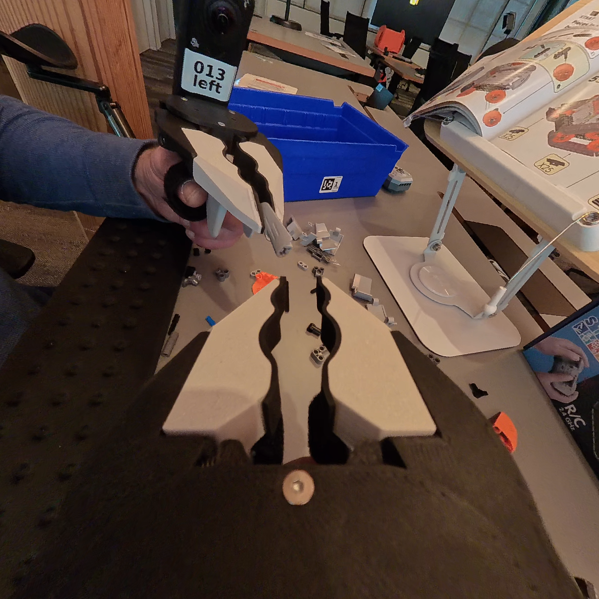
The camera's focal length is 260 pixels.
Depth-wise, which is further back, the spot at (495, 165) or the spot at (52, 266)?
The spot at (52, 266).

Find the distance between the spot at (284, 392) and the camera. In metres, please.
0.241 m.

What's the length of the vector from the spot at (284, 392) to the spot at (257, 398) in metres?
0.181 m.

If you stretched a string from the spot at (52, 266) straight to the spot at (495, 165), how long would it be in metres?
1.556 m.

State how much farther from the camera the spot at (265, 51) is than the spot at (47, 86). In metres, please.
1.053 m.

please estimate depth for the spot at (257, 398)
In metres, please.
0.070 m.

